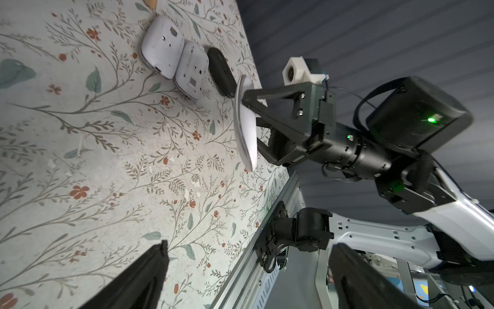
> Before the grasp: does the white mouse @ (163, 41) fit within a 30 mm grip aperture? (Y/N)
N
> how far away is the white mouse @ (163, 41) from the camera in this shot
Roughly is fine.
27 cm
